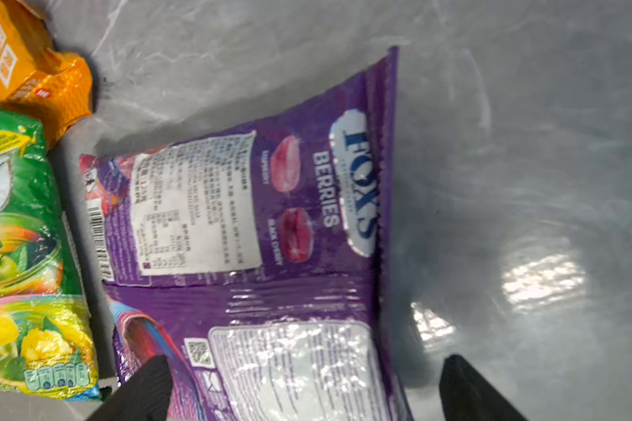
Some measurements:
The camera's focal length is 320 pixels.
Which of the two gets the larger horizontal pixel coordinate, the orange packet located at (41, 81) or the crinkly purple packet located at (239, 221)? The crinkly purple packet.
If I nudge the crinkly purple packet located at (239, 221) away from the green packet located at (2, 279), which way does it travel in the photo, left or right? Right.
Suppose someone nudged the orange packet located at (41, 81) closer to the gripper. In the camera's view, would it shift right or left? Right.
